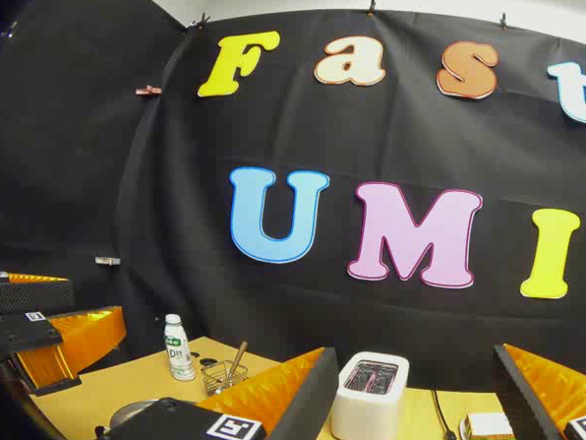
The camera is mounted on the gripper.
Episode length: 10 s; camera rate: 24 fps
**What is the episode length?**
10 s

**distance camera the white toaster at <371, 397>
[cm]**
45.8 centimetres

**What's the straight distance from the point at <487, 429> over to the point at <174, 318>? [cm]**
71.5 centimetres

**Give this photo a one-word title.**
Lettering

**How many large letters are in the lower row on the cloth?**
Three

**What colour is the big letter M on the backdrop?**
Light purple

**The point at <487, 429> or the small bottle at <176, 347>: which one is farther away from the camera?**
The small bottle

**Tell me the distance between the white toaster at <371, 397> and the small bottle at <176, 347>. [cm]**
47.0 centimetres

